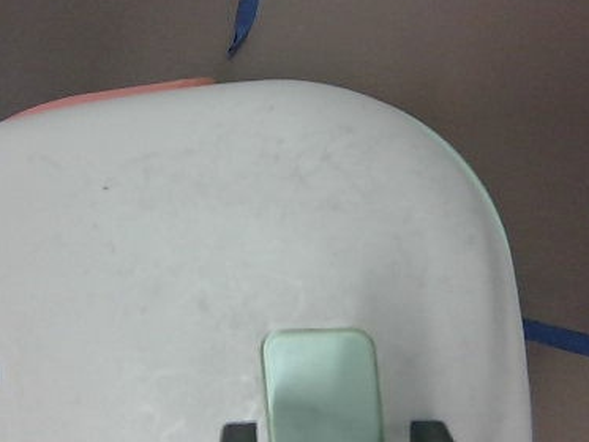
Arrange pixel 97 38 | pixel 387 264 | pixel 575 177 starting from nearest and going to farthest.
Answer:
1. pixel 387 264
2. pixel 575 177
3. pixel 97 38

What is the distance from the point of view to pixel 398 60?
0.36 metres

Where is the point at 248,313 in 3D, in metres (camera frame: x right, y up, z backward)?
(-0.011, -0.023, -0.182)

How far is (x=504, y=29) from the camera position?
346mm

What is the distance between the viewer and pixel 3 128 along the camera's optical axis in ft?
0.69

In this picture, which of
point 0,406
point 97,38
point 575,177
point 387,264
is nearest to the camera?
point 387,264

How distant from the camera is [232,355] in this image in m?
0.18

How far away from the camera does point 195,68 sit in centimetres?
38.1

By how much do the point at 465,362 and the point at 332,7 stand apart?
232 millimetres

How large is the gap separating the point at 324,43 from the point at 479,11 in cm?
7.5

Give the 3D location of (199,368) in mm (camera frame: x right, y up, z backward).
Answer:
(-24, -37, -185)

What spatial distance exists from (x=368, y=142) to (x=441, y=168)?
2.0 cm

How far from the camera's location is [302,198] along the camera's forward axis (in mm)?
180

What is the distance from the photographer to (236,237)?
18.2 cm

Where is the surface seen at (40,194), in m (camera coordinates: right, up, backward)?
(-0.069, 0.007, -0.197)

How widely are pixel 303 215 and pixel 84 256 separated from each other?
6.0cm

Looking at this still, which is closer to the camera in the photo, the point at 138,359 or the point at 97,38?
the point at 138,359

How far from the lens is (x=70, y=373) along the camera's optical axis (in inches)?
7.62

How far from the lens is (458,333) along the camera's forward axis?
180 millimetres

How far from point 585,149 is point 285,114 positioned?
206mm

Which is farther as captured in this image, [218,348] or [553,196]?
[553,196]

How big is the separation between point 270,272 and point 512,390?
6.7 cm
